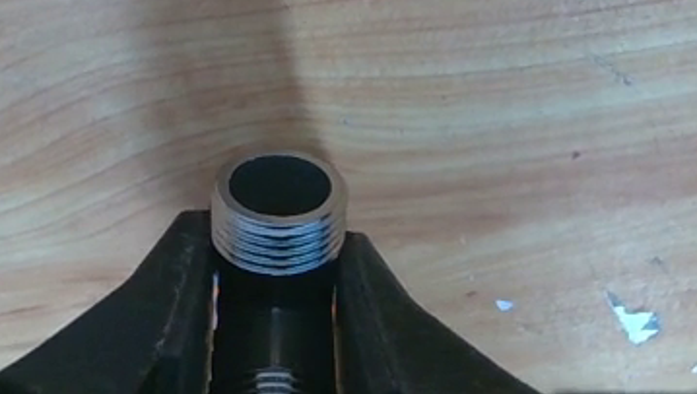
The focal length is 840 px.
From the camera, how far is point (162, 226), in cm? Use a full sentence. The distance from the camera to point (162, 226) is 15.8 cm.
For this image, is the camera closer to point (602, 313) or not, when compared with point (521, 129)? no
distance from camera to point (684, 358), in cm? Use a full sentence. The estimated depth of point (684, 358) from the camera is 18.6 cm.
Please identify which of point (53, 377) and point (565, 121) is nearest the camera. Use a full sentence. In this photo, of point (53, 377) and point (565, 121), the one closer to the camera is point (53, 377).
